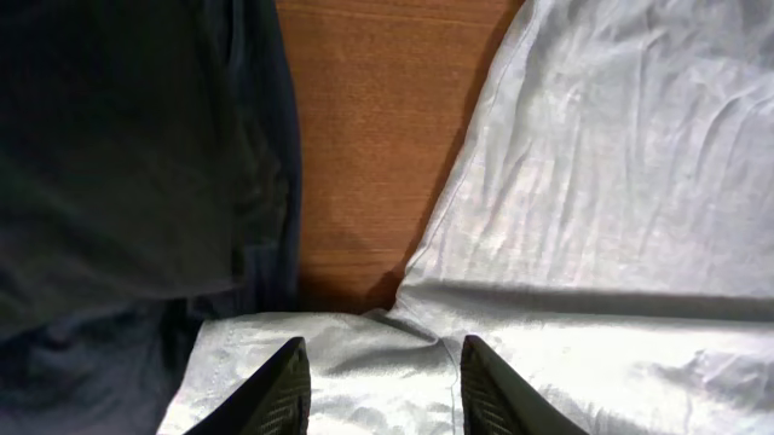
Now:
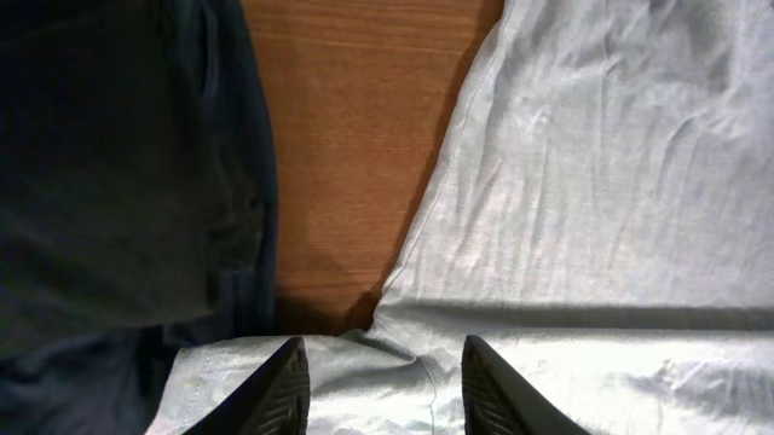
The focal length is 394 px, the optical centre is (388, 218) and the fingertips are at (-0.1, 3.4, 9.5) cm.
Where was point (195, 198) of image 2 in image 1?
[220, 171]
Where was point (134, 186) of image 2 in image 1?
[161, 159]
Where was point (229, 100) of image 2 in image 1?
[253, 72]
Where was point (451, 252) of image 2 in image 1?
[476, 233]
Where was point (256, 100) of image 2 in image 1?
[282, 73]
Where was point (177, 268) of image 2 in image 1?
[202, 243]
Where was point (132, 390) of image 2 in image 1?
[157, 361]
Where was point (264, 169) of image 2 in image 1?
[287, 143]
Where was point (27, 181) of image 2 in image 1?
[56, 152]
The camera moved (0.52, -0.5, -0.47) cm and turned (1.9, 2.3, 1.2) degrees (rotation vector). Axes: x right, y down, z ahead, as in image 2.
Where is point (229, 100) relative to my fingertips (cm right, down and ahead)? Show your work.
Same point in image 1: (253, 72)
Lens distortion: small, but the parallax is too slight for a reliable depth
Depth ~ 21.4 cm
Right of the camera = (x - centre x) * depth / focal length = (229 - 388) * 21.4 / 394 = -8.6 cm
Down from the camera = (y - centre y) * depth / focal length = (100 - 218) * 21.4 / 394 = -6.4 cm
From the fingertips = (right, down, depth) - fingertips = (-8.6, -6.4, 21.4) - (-0.1, 3.4, 9.5) = (-8.5, -9.8, 11.9) cm
Between the fingers? no
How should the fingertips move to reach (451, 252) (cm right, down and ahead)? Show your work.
Same point in image 1: (476, 233)
Lens distortion: small
Corrected for the turn = (476, 233) rotated by (-1.9, -2.3, -1.2) degrees = (460, 244)
Disparity in x = 460 - 451 = 9 px, too small to triangulate
Depth ~ 24.9 cm
Right of the camera = (x - centre x) * depth / focal length = (451 - 388) * 24.9 / 394 = 4.0 cm
Down from the camera = (y - centre y) * depth / focal length = (252 - 218) * 24.9 / 394 = 2.1 cm
From the fingertips = (right, down, depth) - fingertips = (4.0, 2.1, 24.9) - (-0.1, 3.4, 9.5) = (4.1, -1.3, 15.4) cm
Between the fingers? no
